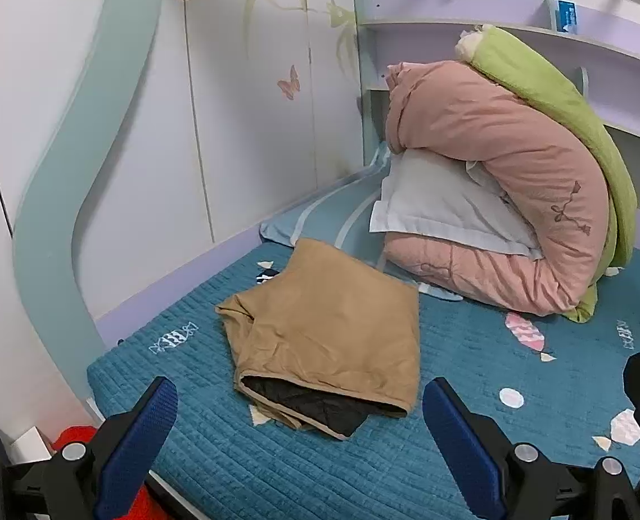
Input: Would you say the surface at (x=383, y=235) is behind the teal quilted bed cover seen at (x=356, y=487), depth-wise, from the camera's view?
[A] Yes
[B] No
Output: [A]
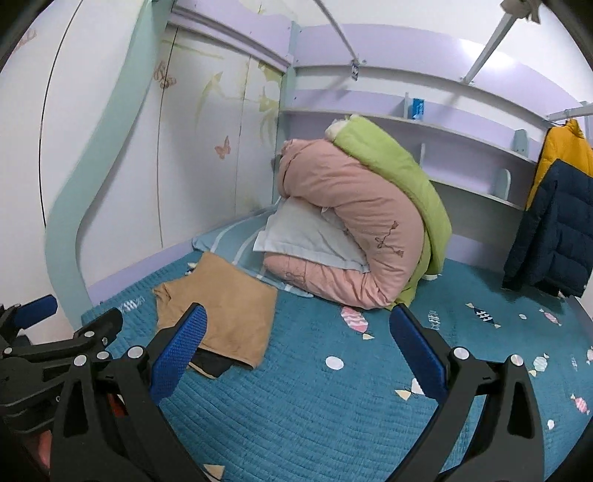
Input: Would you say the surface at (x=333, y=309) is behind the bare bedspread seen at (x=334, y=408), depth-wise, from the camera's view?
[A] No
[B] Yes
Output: [B]
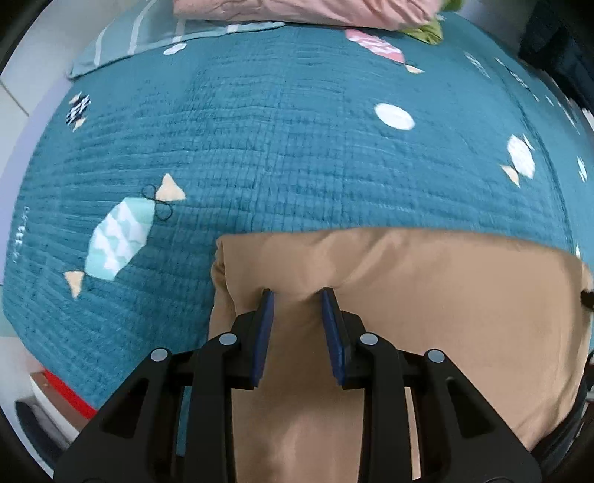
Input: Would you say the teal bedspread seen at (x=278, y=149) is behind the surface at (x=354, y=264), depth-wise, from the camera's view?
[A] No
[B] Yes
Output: [B]
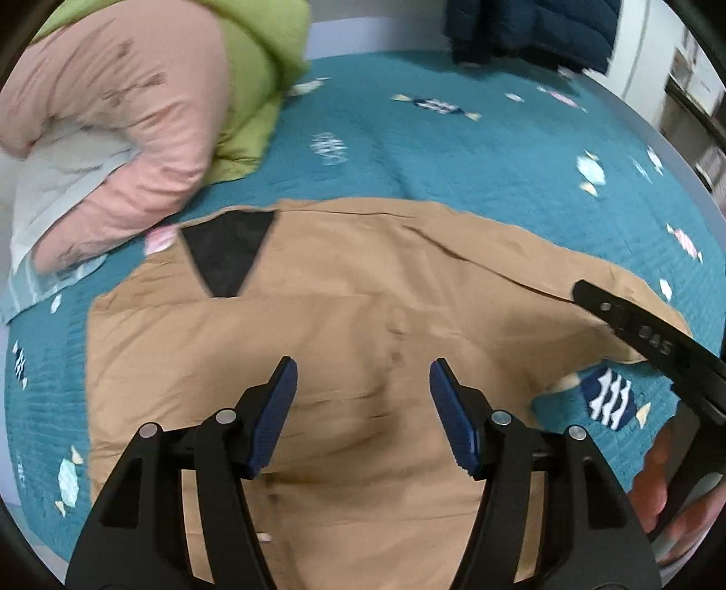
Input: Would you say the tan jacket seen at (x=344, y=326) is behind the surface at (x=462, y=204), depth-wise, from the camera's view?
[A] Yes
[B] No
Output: [B]
